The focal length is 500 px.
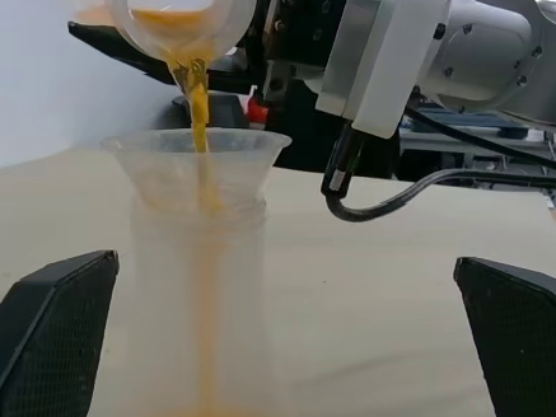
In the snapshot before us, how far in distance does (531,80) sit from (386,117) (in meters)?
0.094

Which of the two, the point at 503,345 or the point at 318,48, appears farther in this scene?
the point at 318,48

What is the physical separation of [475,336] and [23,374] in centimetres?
7.8

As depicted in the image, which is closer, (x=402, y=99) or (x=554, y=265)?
(x=402, y=99)

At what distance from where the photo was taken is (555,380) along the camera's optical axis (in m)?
0.069

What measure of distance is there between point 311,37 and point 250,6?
25mm

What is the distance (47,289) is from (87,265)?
0.014m

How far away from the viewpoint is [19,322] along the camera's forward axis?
0.210 feet

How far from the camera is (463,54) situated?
219mm

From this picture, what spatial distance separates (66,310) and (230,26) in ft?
0.470

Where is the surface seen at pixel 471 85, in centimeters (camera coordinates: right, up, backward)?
(8.7, 5.5, -23.4)

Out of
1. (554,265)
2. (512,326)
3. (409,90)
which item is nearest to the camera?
(512,326)

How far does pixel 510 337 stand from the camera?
81mm

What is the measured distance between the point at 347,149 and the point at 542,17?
0.101m

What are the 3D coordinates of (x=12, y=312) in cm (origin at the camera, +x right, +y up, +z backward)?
(-3.6, -1.4, -6.6)

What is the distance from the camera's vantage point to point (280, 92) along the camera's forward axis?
213 mm

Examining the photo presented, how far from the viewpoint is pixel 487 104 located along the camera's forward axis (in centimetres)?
24.6

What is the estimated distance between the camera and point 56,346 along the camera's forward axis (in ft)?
0.222

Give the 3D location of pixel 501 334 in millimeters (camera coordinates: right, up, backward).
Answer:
(37, -21, -84)

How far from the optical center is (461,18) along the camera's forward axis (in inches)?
8.06

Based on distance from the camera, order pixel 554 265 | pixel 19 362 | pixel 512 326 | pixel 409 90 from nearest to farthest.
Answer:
pixel 19 362, pixel 512 326, pixel 409 90, pixel 554 265

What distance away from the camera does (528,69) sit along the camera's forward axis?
233 millimetres

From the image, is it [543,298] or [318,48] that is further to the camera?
[318,48]
